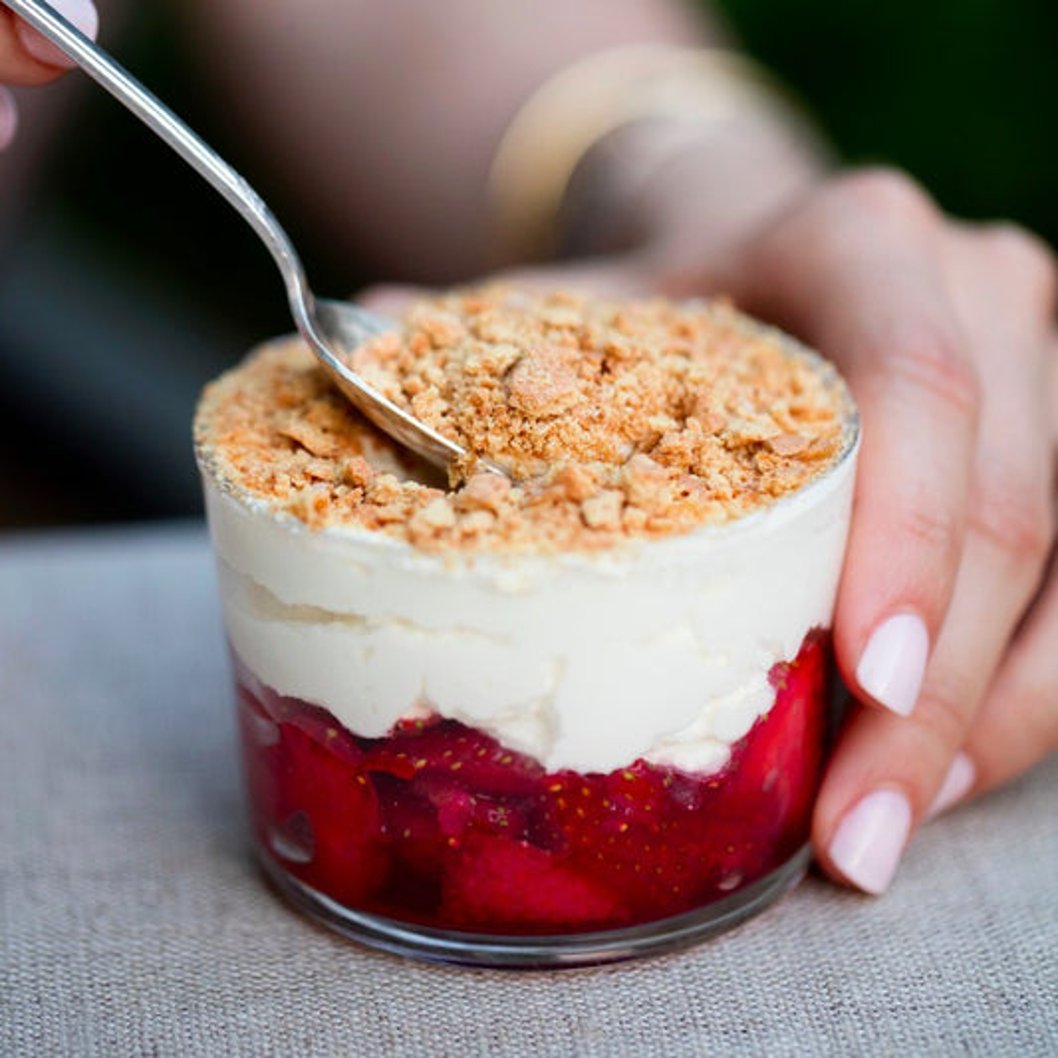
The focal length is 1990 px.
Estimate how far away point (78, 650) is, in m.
0.288
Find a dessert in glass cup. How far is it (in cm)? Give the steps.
Location: (534, 622)
Opposite edges: (445, 955), (618, 306)
Size in the image = sqrt((618 - 445)^2 + (955 - 306)^2) = 672 px
Actual size ≈ 7.1 cm
Distance = focal length * actual size / size in the image = 1990 * 7.1 / 672 = 21.0 cm
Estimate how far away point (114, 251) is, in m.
0.554
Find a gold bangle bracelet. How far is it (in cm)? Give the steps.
Location: (604, 114)
Opposite edges: (489, 193), (743, 58)
Size in the image = sqrt((743 - 489)^2 + (193 - 58)^2) = 288 px
Actual size ≈ 5.8 cm
Distance = focal length * actual size / size in the image = 1990 * 5.8 / 288 = 40.1 cm
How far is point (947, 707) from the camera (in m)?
0.238
